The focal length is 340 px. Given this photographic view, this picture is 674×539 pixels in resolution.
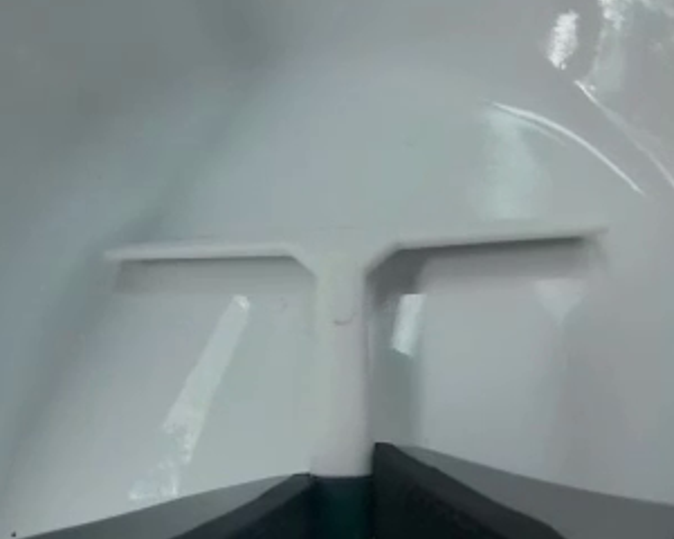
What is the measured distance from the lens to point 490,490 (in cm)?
6.2

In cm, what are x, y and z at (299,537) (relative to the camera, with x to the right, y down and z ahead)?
(-1.1, 7.5, 7.8)

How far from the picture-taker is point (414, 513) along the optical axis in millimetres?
72

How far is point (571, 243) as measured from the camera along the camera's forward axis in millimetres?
148

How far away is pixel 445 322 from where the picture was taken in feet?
0.47

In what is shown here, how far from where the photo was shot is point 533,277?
5.64 inches

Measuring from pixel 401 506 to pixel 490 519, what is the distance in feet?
0.11

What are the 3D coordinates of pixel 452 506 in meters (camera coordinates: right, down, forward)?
(0.024, 0.050, 0.060)

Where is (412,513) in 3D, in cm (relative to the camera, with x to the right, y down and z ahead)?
(1.9, 6.2, 7.3)

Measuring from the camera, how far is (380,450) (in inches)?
3.68

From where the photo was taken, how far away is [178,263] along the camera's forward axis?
0.523 feet

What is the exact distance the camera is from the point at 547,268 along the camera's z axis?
0.14 meters

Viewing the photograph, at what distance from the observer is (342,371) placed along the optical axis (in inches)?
4.27

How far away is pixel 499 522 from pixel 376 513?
0.171 ft
